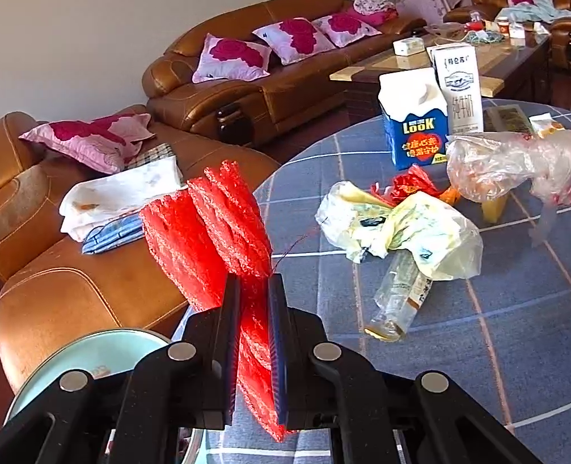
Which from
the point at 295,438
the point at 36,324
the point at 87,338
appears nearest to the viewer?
the point at 295,438

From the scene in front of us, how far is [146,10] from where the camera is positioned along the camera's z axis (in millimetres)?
2083

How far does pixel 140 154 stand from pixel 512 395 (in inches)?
65.42

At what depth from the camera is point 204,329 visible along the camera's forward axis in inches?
3.55

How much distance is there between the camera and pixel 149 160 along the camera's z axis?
1.36 meters

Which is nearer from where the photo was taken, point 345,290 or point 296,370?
point 296,370

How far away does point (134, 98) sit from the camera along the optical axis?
2.31 meters

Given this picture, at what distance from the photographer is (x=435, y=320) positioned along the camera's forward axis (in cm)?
23.6

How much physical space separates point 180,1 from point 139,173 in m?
1.96

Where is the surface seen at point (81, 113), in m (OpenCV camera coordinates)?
(-1.454, -0.830, 2.103)

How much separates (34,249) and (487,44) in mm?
2179

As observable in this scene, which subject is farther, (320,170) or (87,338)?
(320,170)

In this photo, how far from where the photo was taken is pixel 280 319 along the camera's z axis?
0.09 metres

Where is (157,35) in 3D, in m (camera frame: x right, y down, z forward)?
(-0.946, -1.477, 2.218)

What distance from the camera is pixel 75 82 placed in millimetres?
1988

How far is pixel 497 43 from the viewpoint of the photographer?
1385mm

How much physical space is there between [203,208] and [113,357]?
11.73 inches

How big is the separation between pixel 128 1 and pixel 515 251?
2.76 metres

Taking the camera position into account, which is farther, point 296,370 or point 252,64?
point 252,64

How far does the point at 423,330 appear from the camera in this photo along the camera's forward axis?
0.763ft

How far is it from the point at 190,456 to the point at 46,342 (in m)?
0.71

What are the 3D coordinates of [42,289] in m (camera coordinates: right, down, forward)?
(-0.647, 0.173, 0.774)

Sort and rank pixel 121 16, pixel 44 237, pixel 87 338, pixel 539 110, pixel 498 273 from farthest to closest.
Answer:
pixel 121 16
pixel 44 237
pixel 539 110
pixel 87 338
pixel 498 273
